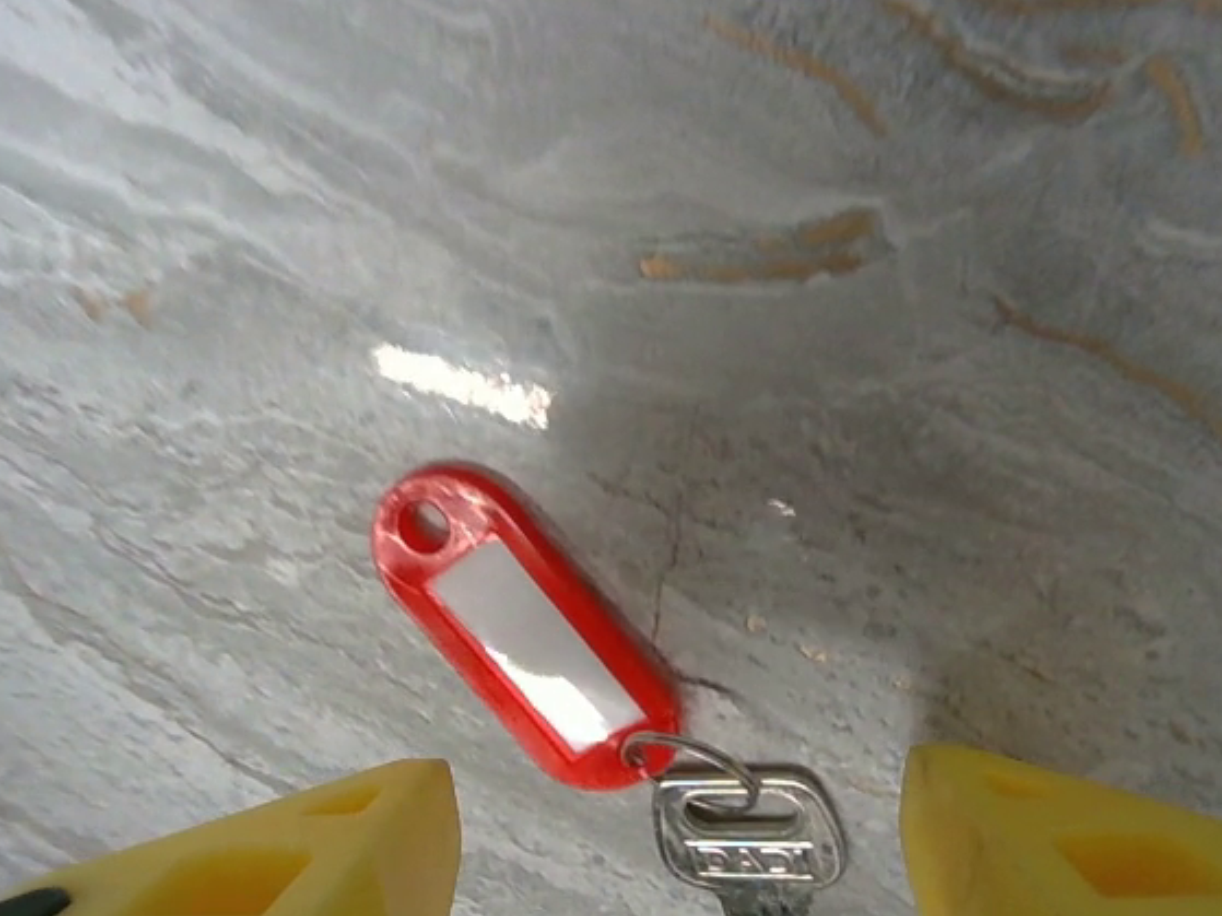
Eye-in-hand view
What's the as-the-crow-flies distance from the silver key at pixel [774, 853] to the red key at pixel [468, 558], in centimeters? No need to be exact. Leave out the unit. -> 6
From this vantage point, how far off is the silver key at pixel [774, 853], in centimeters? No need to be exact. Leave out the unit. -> 11
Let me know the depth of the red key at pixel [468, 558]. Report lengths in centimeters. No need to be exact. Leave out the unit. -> 10
